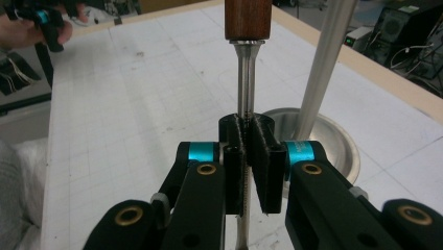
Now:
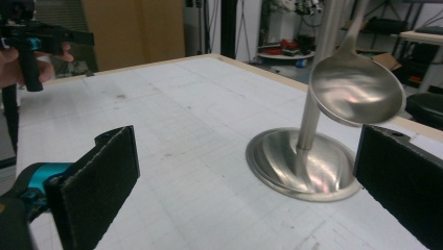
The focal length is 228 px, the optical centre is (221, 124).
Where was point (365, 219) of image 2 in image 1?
hidden
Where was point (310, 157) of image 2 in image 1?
hidden
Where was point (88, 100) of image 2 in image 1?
[110, 57]
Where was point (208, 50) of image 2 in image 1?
out of view
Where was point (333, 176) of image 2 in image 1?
hidden
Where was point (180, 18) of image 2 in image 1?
out of view
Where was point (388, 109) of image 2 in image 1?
moved
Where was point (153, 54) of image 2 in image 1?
out of view
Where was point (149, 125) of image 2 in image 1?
[160, 92]
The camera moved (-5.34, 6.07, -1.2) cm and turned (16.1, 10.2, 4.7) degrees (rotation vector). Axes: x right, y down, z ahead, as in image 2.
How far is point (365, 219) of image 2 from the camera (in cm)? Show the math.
Same point in image 1: hidden, so can't triangulate
Depth ≈ 21.3 cm
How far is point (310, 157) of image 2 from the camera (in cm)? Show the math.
Same point in image 1: hidden, so can't triangulate
Depth ≈ 27.7 cm
